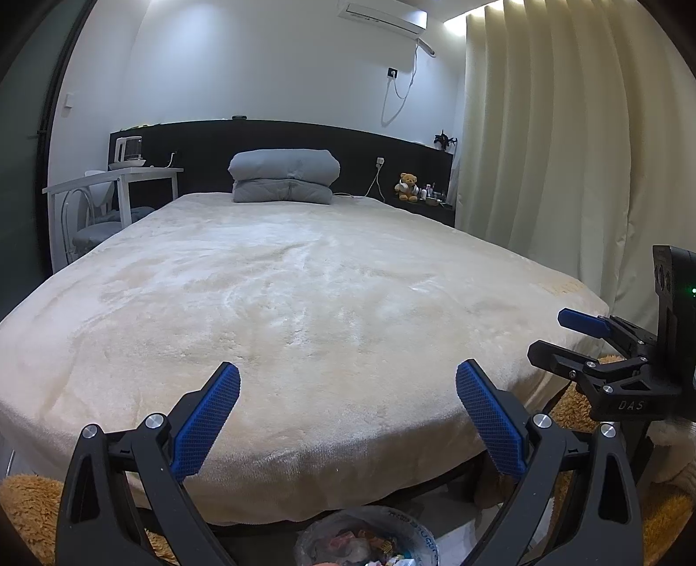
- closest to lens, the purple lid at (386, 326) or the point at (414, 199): can't see any purple lid
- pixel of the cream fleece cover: (304, 305)
